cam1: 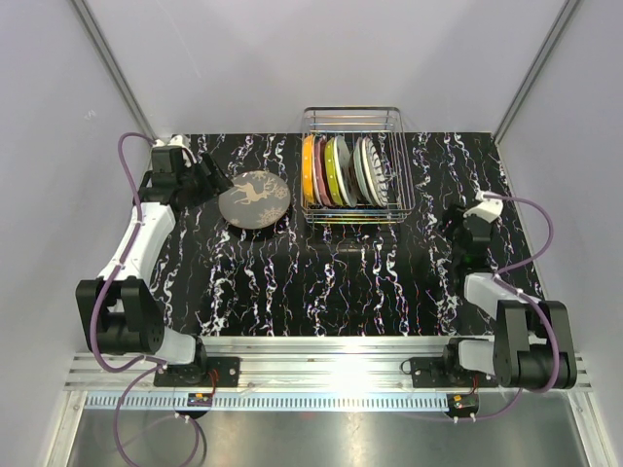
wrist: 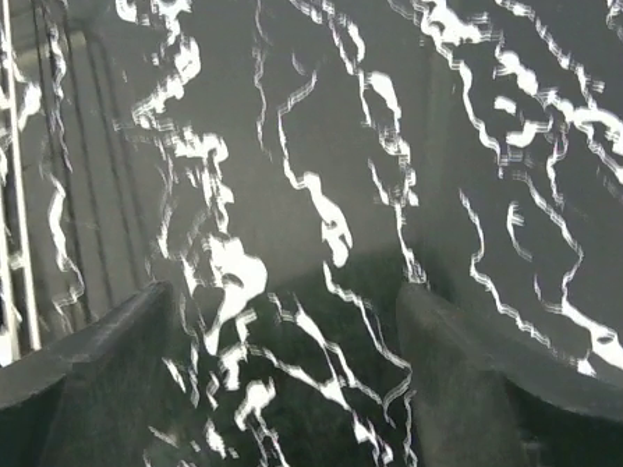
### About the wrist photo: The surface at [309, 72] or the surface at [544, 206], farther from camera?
The surface at [309, 72] is deeper.

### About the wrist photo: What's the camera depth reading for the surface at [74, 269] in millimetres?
It's about 287 mm away.

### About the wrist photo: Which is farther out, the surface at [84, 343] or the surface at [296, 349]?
The surface at [296, 349], by depth.

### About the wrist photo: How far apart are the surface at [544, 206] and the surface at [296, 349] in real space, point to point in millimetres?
That's roughly 135 mm.

